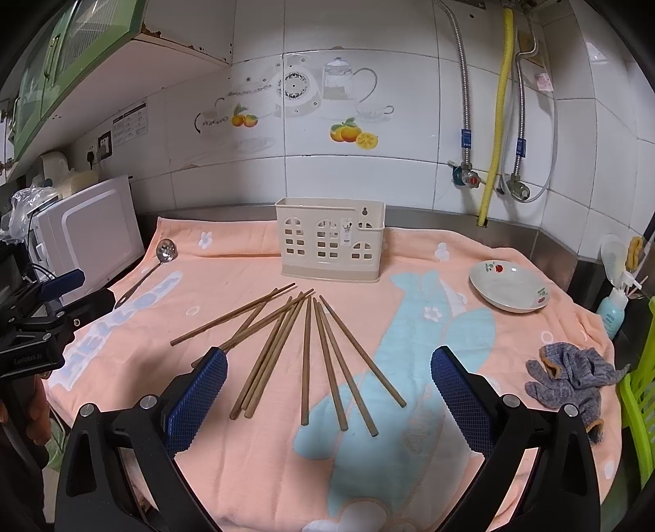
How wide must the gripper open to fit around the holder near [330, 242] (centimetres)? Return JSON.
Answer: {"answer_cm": 18.9}
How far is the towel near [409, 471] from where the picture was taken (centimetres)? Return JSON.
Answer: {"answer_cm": 17.7}
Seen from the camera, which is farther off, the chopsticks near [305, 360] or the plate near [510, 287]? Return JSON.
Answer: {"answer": "plate"}
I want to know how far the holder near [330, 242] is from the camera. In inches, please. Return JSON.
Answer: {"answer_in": 17.3}
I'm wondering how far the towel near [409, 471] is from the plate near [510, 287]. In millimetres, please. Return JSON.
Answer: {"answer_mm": 428}
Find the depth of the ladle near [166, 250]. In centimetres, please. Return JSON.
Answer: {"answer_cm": 55.9}
